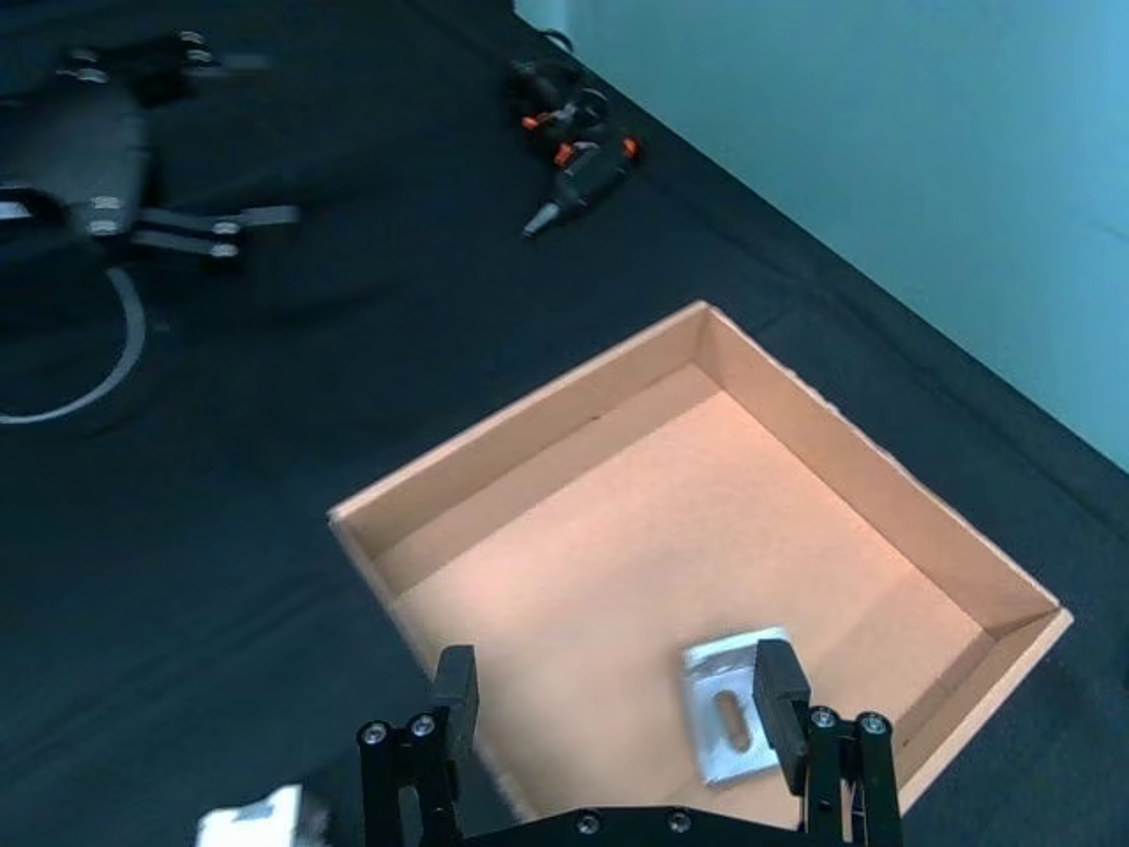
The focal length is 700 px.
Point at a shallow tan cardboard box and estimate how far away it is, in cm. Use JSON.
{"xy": [672, 498], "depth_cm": 32.1}
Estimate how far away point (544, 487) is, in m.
0.32
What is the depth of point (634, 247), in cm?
42.3
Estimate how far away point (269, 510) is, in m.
0.31
